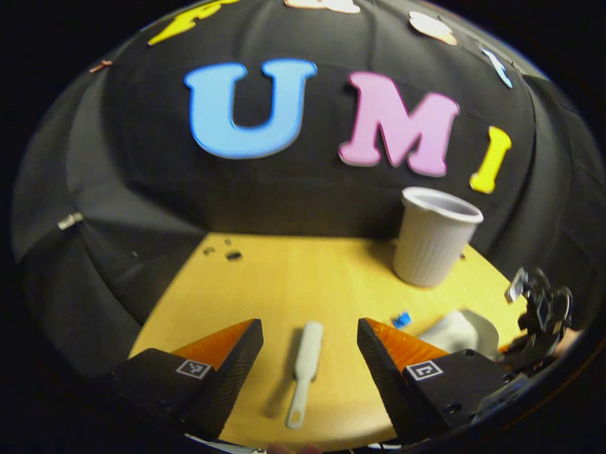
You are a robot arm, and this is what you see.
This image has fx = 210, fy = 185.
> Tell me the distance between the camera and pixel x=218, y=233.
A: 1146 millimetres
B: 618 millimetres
B
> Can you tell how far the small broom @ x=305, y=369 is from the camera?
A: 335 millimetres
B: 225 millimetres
B
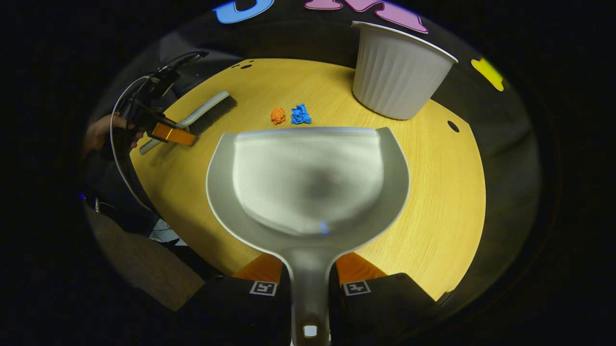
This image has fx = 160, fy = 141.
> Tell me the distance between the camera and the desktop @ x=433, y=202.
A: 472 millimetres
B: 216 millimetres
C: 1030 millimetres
B
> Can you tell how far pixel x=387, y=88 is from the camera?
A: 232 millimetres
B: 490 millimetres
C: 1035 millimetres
A
